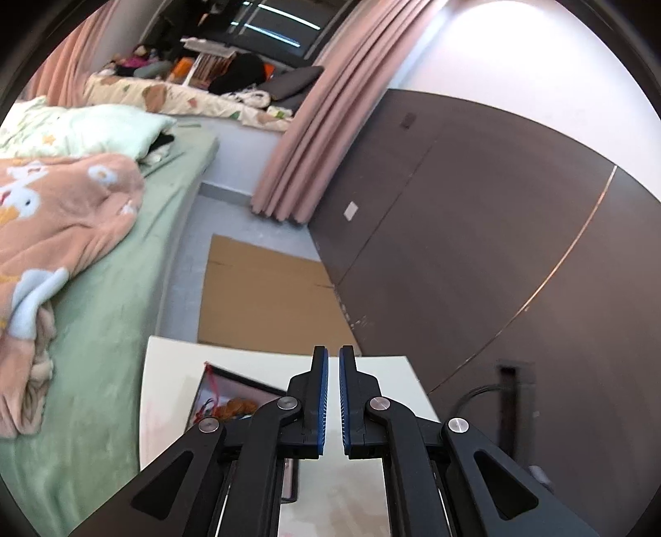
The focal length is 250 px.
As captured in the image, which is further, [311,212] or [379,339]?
[311,212]

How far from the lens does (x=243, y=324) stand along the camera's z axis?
0.900 m

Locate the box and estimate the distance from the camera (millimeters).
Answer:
(231,397), 239 millimeters

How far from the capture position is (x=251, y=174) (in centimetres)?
146.2

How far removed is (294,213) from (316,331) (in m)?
0.917

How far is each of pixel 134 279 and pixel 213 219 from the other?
1.144 metres

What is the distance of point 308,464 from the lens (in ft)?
0.780

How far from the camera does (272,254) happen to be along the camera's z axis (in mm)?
1337

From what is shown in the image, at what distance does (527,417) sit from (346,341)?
1007 millimetres

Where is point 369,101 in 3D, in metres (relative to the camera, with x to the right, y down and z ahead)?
(0.223, -1.110, 1.209)

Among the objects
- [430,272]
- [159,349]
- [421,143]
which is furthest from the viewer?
[421,143]

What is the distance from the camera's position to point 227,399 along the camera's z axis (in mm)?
237

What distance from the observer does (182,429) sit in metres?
0.196

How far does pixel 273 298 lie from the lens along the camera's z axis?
3.567 feet

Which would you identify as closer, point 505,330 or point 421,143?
point 505,330

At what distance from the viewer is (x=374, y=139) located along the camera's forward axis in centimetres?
130.4

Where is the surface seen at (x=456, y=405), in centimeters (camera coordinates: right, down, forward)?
(38.8, 36.9, 66.7)

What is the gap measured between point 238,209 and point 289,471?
63.25 inches
